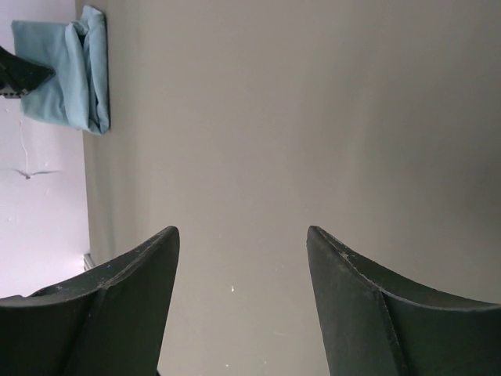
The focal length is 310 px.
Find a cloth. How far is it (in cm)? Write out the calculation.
Position in the image: (72, 99)
Endpoints: (58, 23), (66, 125)
Apparent size = sqrt((66 - 58)^2 + (125 - 23)^2) = 102 px
Real size: about 17.6 cm
Distance = focal length * real size / apparent size = 310 * 17.6 / 102 = 53.5 cm
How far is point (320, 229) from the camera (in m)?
0.138
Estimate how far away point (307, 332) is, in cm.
24.4
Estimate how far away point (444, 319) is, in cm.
4.7
